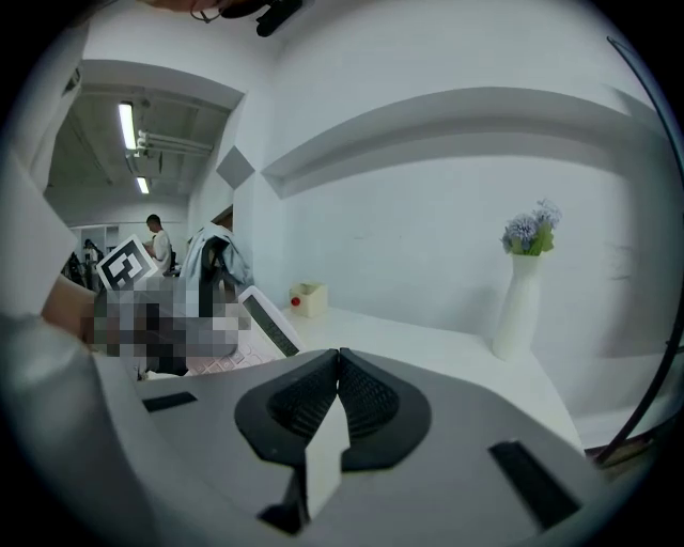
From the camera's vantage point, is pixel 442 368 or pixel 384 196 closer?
pixel 442 368

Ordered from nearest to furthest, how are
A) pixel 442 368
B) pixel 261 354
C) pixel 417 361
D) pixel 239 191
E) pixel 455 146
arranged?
pixel 261 354
pixel 442 368
pixel 417 361
pixel 455 146
pixel 239 191

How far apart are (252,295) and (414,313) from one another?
1.801 feet

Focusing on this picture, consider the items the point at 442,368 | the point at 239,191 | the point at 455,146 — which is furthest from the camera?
the point at 239,191

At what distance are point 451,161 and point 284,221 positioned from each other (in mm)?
917

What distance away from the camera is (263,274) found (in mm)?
928

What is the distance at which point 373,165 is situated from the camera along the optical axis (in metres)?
0.597

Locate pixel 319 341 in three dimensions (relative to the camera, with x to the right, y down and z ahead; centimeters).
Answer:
(-6.5, 19.0, 40.1)

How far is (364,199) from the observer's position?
2.095 ft

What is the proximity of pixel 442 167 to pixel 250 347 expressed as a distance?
0.698 metres

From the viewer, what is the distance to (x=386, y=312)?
24.69 inches

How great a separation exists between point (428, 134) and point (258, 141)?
0.943 metres

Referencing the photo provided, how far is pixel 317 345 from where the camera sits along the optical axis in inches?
15.04

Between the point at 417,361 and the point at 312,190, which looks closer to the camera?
the point at 417,361

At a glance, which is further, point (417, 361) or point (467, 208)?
point (467, 208)

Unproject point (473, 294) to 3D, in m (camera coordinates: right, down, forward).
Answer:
(0.423, 0.081, 0.437)

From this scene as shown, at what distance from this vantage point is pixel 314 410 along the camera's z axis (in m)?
0.076

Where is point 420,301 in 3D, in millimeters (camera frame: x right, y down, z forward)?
(278, 117, 544)

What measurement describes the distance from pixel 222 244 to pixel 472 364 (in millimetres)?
904

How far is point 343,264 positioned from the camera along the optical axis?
0.730m

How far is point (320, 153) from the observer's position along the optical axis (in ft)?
2.278

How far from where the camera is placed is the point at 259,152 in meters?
0.793

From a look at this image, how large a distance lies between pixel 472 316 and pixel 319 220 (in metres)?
0.773
